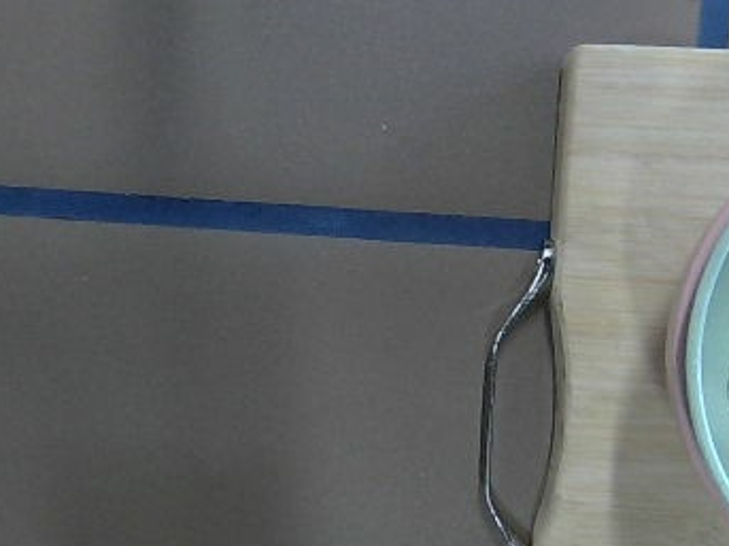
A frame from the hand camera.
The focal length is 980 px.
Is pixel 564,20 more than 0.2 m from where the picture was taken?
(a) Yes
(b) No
(a)
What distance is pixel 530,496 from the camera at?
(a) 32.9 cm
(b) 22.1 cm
(a)
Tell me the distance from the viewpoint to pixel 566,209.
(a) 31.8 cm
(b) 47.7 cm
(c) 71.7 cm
(a)
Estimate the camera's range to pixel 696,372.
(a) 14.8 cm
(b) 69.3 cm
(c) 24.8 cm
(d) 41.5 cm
(c)
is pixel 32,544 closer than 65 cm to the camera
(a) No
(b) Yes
(b)
